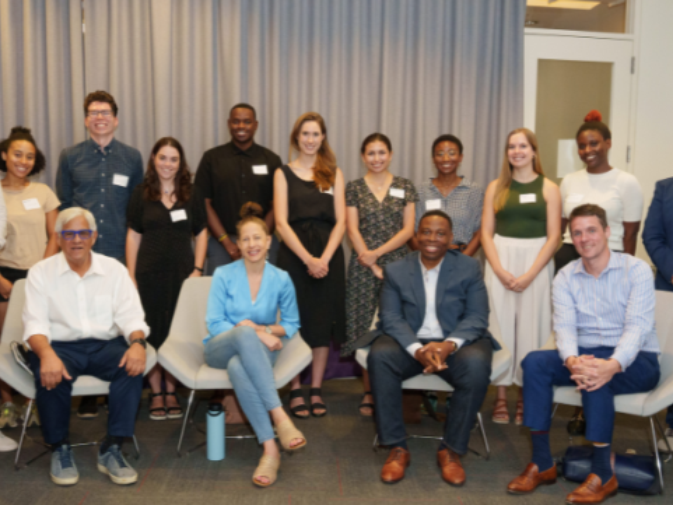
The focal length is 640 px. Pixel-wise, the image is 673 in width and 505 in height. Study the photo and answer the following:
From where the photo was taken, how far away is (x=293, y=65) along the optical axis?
489 cm

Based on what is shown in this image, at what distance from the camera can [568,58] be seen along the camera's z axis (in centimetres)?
555

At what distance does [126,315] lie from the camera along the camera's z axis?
3.23 m

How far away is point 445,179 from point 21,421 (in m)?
3.06

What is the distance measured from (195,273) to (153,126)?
1402mm

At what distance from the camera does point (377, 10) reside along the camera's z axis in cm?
500

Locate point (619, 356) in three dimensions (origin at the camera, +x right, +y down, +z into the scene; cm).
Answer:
(129, 47, 303)

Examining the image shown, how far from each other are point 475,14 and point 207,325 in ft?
10.9

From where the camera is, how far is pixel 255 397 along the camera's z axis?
3152 millimetres

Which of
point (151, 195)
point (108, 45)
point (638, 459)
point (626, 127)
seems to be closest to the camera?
point (638, 459)

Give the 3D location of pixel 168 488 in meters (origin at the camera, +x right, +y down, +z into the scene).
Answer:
(-0.79, 1.11, 2.98)

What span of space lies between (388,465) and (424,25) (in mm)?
3438

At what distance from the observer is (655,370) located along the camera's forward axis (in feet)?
10.2

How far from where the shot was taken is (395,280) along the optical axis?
347 centimetres

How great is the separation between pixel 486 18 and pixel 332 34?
125 centimetres

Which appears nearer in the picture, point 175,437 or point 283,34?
point 175,437

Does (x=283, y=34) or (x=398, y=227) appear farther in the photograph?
(x=283, y=34)

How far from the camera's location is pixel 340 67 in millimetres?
4990

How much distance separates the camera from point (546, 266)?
12.8 ft

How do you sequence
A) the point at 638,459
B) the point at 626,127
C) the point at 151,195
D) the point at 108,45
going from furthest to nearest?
the point at 626,127, the point at 108,45, the point at 151,195, the point at 638,459

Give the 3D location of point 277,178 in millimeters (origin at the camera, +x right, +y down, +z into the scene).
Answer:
(-374, -470, 4066)

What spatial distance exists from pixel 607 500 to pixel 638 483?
0.16m

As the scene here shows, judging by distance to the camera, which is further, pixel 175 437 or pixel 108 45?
pixel 108 45
